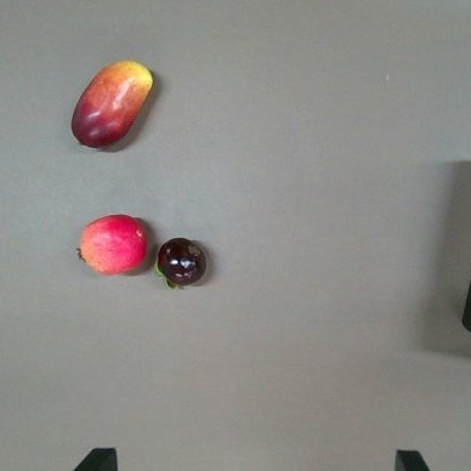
Prompt: What's the grasp width for the smooth pink-red fruit near (113, 243), in cm? A rough figure will do. Say it as you would aloud.
Response: eight centimetres

